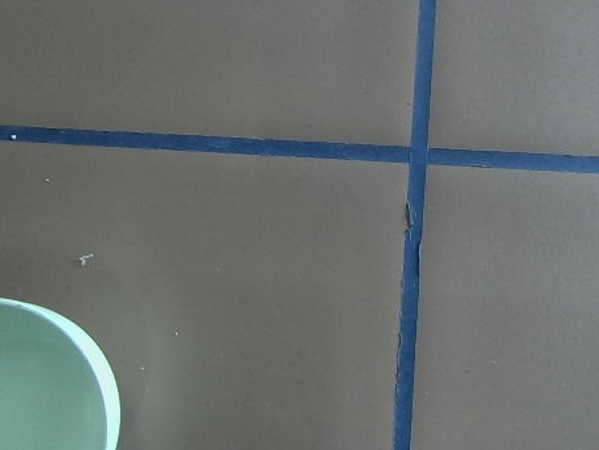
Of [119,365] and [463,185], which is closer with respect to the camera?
[463,185]

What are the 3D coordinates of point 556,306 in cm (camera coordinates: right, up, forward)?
(15.0, -4.8, 35.3)

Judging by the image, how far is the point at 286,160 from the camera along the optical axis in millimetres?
373

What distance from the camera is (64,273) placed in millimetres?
392

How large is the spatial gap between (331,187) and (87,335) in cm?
17.5

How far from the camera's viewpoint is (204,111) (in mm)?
380

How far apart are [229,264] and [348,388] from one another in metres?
0.103

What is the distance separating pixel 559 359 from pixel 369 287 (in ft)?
0.387

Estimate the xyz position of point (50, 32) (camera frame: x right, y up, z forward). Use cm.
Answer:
(-15.8, 12.2, 39.2)

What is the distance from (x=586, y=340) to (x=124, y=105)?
31.3 cm

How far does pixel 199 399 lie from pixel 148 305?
6.4cm

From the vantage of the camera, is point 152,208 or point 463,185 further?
point 152,208

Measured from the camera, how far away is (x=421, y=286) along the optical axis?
363 millimetres

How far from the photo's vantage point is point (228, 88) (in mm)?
378

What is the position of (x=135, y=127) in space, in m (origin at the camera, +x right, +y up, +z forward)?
(-0.102, 0.061, 0.385)

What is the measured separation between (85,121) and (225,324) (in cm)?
15.4

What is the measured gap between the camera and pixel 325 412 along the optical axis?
37.0 cm

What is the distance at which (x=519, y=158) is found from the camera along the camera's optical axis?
35.6 cm

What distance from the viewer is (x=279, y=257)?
1.227 feet

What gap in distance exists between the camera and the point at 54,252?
0.392 m
